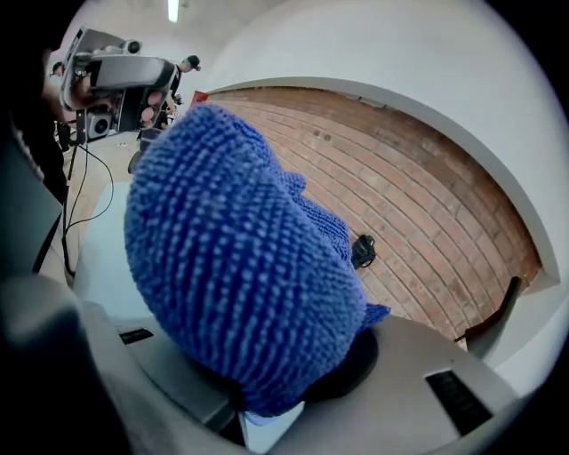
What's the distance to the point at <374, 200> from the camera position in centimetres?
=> 44.9
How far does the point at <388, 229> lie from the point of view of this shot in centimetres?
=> 42.2
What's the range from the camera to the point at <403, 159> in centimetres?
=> 35.9
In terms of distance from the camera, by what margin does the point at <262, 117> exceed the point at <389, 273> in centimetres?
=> 45.6
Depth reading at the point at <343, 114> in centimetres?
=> 48.4
